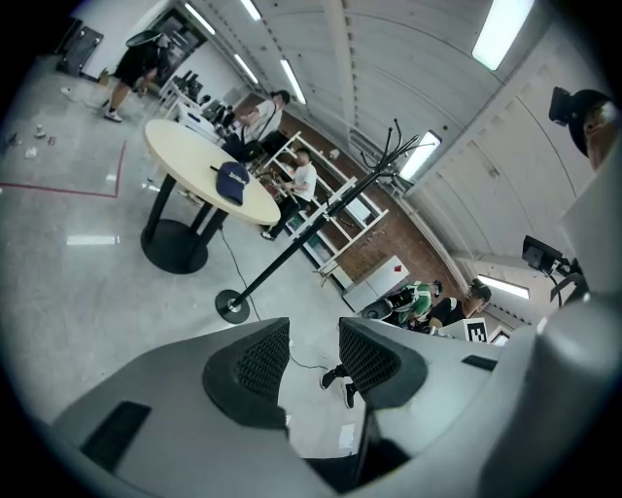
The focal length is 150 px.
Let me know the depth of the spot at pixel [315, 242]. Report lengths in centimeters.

About 355.2 cm

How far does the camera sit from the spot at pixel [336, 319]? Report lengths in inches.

About 89.9 in

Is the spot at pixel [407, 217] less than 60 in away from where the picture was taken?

No

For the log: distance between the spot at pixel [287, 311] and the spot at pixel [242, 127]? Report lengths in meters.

About 2.021 m

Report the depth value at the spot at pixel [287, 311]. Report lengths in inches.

About 59.8 in

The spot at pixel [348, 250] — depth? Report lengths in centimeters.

About 369.0 cm

